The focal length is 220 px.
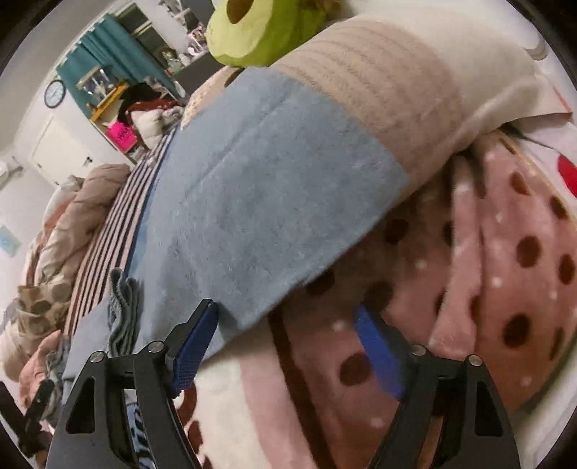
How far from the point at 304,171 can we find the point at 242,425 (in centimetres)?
15.1

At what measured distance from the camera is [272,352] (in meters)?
0.13

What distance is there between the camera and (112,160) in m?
2.22

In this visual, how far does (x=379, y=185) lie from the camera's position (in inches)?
3.08

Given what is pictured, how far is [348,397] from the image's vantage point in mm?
93

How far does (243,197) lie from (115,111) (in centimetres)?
308.8

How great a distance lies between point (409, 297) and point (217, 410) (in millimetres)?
144

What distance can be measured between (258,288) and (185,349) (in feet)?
0.15

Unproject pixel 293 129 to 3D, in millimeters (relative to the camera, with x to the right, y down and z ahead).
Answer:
(5, -50, 88)

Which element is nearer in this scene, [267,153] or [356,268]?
[267,153]

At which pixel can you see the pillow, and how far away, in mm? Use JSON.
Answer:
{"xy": [390, 83], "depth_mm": 76}

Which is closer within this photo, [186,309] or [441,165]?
[441,165]

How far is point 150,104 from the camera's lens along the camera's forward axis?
4.635 feet

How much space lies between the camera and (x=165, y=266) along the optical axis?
131mm

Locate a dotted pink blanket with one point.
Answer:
(505, 260)

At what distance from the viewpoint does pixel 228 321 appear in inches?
4.45

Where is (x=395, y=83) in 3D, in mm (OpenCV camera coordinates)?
(54, -78, 76)

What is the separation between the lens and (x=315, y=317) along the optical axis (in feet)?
0.41

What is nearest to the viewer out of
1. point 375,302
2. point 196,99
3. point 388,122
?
point 388,122
